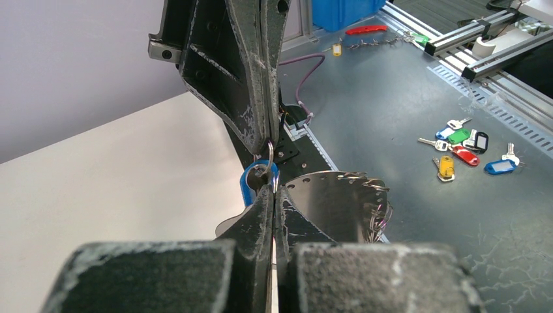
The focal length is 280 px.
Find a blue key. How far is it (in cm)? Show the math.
Location: (503, 166)
Endpoints: (484, 169), (515, 164)
Size in the image = sqrt((515 - 484)^2 + (169 - 164)^2) = 31 px
Physical size ≈ 5.3 cm
Distance = focal length * physical size / size in the image = 280 * 5.3 / 31 = 47.9 cm
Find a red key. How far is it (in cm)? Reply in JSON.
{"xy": [469, 158], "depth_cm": 50.4}
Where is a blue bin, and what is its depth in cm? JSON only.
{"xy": [330, 16], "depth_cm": 78.9}
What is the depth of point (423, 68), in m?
0.671
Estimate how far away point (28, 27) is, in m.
0.582
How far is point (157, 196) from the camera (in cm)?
56.7
